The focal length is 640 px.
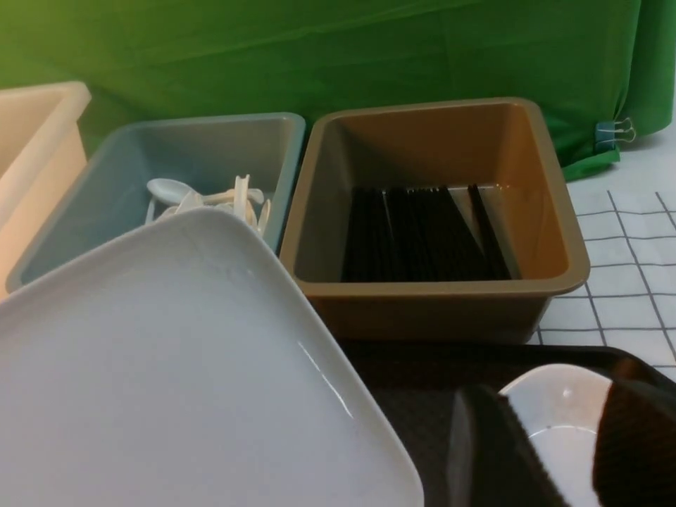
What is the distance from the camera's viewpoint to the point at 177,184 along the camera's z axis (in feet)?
2.480

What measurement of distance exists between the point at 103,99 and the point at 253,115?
17.9 centimetres

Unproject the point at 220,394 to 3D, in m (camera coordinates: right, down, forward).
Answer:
(-0.054, 0.065, 0.289)

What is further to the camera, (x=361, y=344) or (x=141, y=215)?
(x=141, y=215)

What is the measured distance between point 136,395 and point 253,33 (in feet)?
1.588

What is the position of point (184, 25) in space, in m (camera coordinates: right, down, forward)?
(-0.161, -0.238, 0.670)

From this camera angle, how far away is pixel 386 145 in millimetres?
711

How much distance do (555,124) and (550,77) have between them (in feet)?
0.186

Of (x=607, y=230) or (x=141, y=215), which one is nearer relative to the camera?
(x=607, y=230)

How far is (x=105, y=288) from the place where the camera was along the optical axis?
0.978 feet

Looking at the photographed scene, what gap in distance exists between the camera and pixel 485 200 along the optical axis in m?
0.702

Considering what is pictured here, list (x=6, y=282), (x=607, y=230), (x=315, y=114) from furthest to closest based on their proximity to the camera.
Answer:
(x=315, y=114), (x=607, y=230), (x=6, y=282)

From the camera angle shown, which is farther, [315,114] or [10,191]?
[315,114]

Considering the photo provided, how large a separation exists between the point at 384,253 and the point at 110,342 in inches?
14.96

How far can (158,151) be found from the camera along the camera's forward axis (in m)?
0.747

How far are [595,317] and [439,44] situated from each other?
31.3 cm

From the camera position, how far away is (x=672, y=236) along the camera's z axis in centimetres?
61.9

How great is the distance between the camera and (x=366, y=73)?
2.262 feet

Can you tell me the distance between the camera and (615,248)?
0.616 meters

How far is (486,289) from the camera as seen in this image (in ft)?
1.499

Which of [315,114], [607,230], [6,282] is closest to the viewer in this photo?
[6,282]

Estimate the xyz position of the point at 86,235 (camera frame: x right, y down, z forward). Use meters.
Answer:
(-0.247, -0.018, 0.624)

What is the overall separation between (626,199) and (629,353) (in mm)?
238
